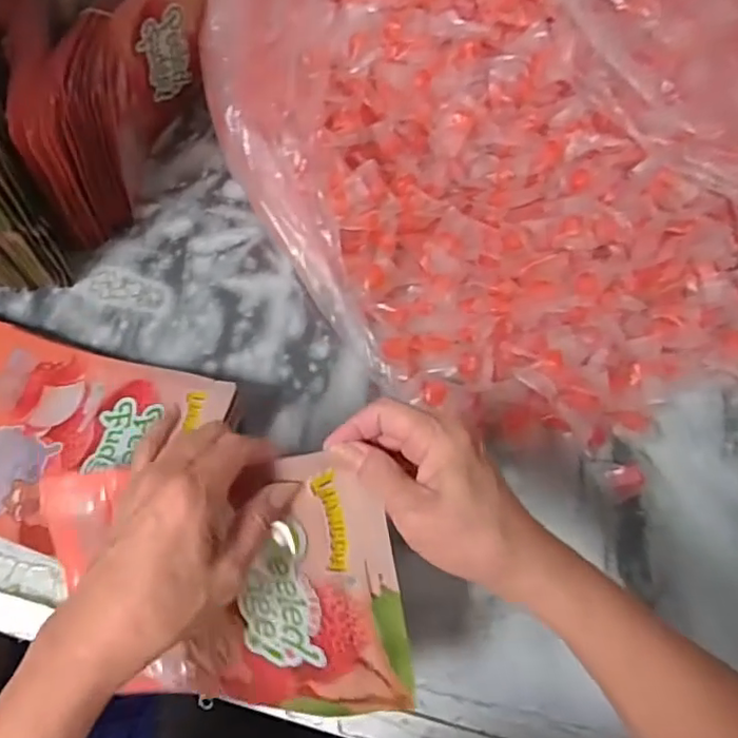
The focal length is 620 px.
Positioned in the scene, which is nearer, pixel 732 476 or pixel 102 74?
pixel 102 74

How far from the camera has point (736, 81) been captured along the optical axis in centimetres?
56.0

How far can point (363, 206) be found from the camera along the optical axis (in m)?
0.549

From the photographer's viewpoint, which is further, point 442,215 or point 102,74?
point 442,215

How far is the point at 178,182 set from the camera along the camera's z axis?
61.3 centimetres

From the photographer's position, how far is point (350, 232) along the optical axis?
549 millimetres

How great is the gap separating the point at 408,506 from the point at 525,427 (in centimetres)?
22.4

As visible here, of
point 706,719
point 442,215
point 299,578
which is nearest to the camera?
point 706,719

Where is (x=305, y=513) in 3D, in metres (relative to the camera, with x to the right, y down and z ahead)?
(-0.038, 0.080, 0.346)

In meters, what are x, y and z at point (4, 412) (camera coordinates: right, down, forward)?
(-0.300, 0.036, 0.480)

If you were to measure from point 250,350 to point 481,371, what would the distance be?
19.8 cm

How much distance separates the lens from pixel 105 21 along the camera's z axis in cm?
47.7

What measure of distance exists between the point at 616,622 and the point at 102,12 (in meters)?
0.558

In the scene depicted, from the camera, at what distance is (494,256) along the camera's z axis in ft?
1.758

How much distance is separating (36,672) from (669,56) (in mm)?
630

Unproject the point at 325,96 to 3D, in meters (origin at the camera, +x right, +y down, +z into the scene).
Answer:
(-0.041, -0.242, 0.540)

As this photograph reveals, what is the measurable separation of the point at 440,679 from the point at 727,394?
0.328 m

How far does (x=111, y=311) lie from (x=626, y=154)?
487 mm

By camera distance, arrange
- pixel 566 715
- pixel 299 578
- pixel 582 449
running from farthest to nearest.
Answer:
pixel 582 449 > pixel 566 715 > pixel 299 578

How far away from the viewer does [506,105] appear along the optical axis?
1.959 feet

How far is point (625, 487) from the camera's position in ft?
1.616

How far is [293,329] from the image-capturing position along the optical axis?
21.67 inches

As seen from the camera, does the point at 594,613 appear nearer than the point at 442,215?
Yes
